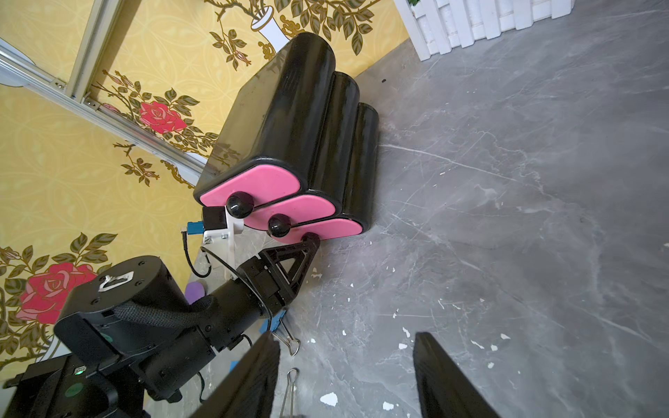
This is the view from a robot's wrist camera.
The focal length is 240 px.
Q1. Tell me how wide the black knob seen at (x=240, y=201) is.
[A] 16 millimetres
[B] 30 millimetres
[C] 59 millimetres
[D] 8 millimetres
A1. [B] 30 millimetres

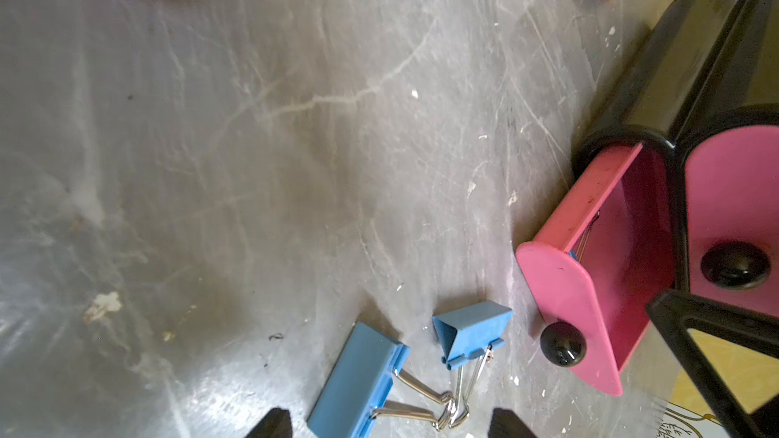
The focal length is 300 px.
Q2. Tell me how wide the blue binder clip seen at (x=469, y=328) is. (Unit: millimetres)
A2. 29 millimetres.

